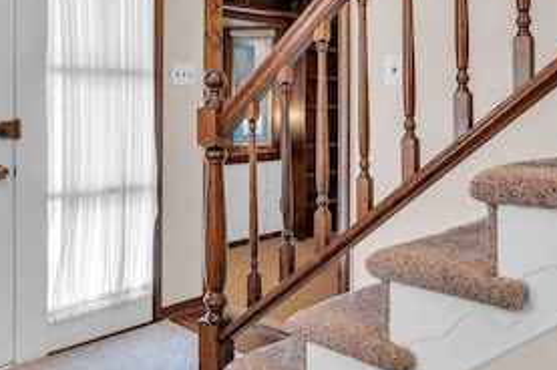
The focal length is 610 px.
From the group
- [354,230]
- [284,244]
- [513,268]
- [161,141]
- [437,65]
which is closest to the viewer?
[513,268]

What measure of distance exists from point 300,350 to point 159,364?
1.11m

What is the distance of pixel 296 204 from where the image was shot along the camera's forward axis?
561 centimetres

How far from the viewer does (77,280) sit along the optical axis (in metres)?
2.82

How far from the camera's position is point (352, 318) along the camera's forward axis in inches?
64.9

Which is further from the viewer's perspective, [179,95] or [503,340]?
[179,95]

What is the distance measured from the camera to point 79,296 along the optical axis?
2836 mm

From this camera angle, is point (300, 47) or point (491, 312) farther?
point (300, 47)

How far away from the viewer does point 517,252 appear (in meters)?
1.35

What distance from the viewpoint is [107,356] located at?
109 inches

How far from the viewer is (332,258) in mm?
1709

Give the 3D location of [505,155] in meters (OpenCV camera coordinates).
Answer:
(0.80, -0.12, 2.40)

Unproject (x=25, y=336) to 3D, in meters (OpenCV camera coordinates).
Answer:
(-1.12, 0.67, 2.63)

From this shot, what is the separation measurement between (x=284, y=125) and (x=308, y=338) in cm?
95

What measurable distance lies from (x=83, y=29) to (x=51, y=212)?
0.86m

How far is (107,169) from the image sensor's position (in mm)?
2880

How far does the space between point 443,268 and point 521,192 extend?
0.24 metres

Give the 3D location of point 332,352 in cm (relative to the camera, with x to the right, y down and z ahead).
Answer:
(12, 41, 162)

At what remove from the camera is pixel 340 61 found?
291 cm

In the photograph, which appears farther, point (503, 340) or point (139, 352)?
point (139, 352)

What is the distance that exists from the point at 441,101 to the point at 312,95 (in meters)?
3.02

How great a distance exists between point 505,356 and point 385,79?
5.10ft

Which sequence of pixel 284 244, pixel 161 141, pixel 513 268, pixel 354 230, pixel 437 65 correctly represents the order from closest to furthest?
1. pixel 513 268
2. pixel 354 230
3. pixel 284 244
4. pixel 437 65
5. pixel 161 141
